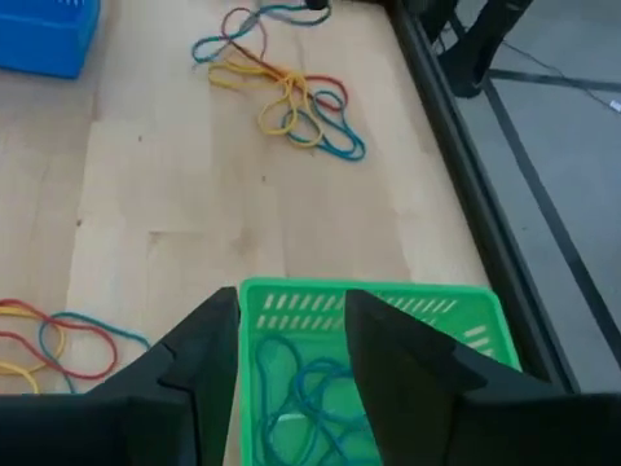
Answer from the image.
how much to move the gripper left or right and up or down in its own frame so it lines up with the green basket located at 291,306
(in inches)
Right: 0.5 in / down: 2.6 in
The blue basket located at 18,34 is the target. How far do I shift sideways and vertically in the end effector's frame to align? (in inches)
Left: 7.0 in / up: 3.4 in
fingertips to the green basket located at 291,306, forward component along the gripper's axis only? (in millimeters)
115 mm
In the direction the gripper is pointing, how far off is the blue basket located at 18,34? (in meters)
0.234 m
